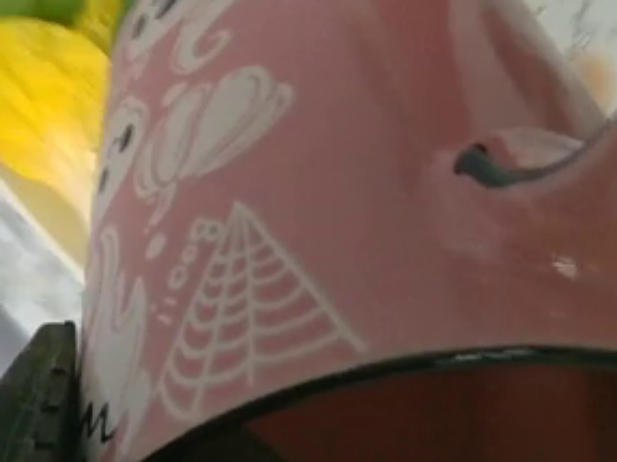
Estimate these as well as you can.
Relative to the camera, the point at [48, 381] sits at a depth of 10.5 cm.
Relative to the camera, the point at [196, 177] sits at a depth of 11.3 cm.
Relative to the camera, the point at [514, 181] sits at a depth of 9.5 cm.
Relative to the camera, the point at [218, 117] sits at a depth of 11.8 cm.
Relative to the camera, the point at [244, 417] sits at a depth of 8.8 cm.
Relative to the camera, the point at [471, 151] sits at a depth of 10.5 cm.
